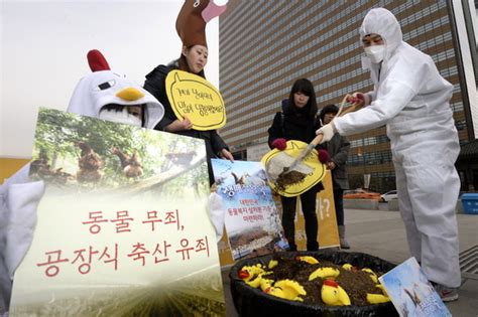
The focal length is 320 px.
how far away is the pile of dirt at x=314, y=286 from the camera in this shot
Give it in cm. Somewhere near 157.0 cm.
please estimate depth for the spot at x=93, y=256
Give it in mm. About 1016 mm.
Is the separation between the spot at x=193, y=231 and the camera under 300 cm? yes
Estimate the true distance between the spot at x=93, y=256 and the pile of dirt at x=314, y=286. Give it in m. Looks like 1.044 m.
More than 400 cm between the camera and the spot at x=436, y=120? no
